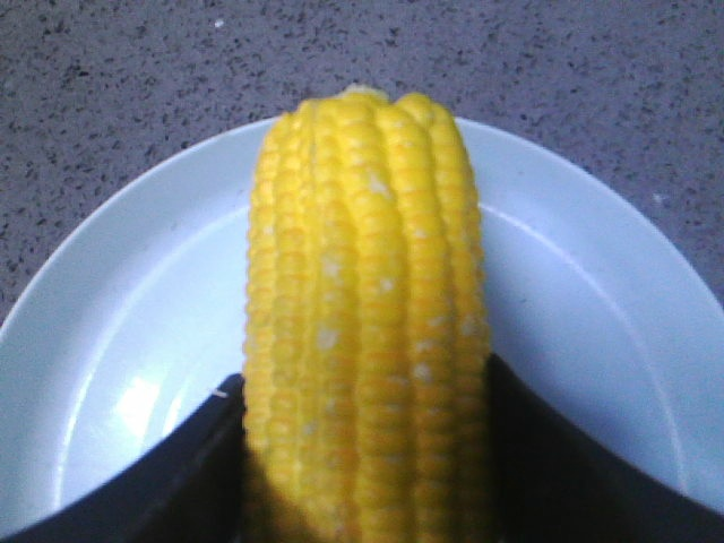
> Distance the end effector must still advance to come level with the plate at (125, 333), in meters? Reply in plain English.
In the pointing direction, the distance still to close between the jaws and the plate at (125, 333) is 0.035 meters.
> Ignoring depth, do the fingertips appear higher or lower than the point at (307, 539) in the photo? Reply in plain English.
In the photo, the fingertips appear higher than the point at (307, 539).
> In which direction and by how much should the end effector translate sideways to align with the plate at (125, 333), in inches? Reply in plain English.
The off-center distance of the plate at (125, 333) from the gripper centerline is 2.6 inches left.
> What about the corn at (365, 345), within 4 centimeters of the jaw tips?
Yes
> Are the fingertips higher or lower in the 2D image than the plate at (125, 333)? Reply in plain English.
In the 2D image, the fingertips appear lower than the plate at (125, 333).
